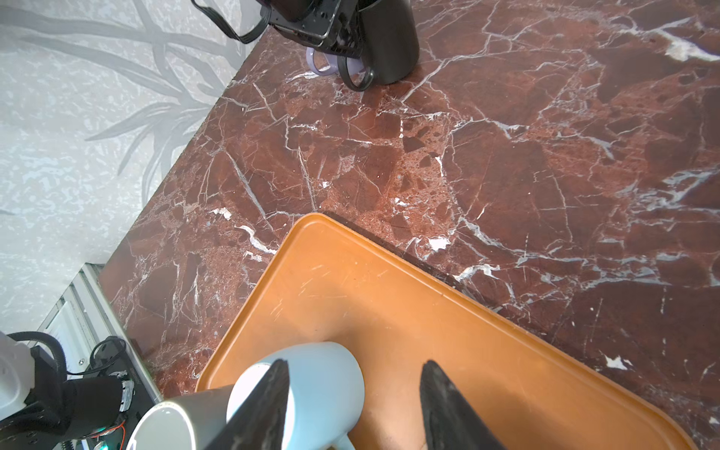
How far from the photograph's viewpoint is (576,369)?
19.7 cm

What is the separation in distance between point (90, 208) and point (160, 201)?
141mm

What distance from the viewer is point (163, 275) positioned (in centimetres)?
42.3

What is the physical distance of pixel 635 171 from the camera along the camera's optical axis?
0.231 meters

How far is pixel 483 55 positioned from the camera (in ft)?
1.098

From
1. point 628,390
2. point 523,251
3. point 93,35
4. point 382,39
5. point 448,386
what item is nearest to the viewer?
point 448,386

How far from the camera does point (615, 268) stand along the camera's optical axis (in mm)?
213

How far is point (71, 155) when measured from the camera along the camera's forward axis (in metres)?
0.460

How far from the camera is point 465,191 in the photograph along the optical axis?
0.927 feet

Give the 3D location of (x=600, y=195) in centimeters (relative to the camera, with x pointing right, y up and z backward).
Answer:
(23.1, 2.7, -23.4)

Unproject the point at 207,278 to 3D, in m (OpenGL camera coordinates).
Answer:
(-0.215, -0.073, -0.383)

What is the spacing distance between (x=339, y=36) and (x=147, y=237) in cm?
47.2

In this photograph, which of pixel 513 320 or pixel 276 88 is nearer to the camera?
pixel 513 320

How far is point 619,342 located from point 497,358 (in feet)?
0.289

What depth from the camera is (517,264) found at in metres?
0.240

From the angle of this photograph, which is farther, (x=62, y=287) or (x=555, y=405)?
(x=62, y=287)

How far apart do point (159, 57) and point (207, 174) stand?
9.94 inches
